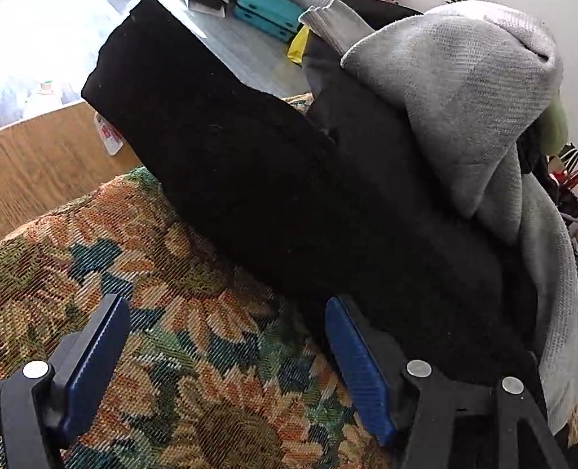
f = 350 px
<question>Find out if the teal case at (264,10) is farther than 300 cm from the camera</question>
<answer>Nope</answer>
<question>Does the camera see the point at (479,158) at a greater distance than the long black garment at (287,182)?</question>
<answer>Yep</answer>
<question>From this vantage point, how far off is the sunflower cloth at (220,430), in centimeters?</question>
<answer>The depth is 11.6 cm.</answer>
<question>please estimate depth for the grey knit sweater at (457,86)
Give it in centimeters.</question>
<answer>Maybe 20.3 cm.</answer>
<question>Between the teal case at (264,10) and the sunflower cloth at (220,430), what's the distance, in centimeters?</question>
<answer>~234.3 cm</answer>
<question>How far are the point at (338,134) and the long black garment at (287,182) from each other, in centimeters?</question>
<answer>My estimate is 5.8 cm.</answer>
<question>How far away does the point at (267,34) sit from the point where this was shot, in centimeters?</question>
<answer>202.0 cm, roughly.</answer>
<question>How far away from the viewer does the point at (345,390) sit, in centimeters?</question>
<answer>16.1 cm, roughly.</answer>
